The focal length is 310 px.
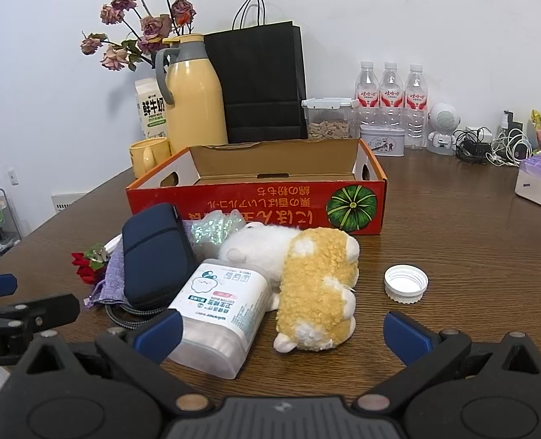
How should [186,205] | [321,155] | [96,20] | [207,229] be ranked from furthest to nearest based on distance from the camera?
[96,20]
[321,155]
[186,205]
[207,229]

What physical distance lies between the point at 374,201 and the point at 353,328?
17.1 cm

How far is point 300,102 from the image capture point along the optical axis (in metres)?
0.71

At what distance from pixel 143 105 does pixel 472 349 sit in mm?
827

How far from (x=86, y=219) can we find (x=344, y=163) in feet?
1.60

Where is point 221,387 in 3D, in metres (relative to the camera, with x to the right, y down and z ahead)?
(-0.035, 0.114, 0.188)

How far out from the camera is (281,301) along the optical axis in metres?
0.22

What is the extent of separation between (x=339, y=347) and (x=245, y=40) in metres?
0.71

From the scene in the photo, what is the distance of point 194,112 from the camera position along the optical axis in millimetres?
632

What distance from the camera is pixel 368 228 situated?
35.7cm

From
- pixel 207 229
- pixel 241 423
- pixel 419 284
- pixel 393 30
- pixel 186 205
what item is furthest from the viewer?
pixel 393 30

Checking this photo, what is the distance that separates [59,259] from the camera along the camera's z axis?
376mm

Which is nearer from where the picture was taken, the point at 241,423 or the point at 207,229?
the point at 241,423

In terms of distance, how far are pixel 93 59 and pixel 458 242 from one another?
3.944ft

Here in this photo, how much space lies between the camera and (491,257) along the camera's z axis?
29.0cm

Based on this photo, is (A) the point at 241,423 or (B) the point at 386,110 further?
(B) the point at 386,110

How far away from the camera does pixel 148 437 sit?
0.136ft

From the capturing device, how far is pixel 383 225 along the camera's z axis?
380 mm

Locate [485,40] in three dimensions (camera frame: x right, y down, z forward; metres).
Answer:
(0.559, -0.492, 0.566)

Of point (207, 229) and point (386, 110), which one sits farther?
point (386, 110)

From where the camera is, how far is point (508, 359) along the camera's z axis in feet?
0.20

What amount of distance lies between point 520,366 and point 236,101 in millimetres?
776

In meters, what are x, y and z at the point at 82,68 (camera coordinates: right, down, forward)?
(-0.712, -0.578, 0.904)
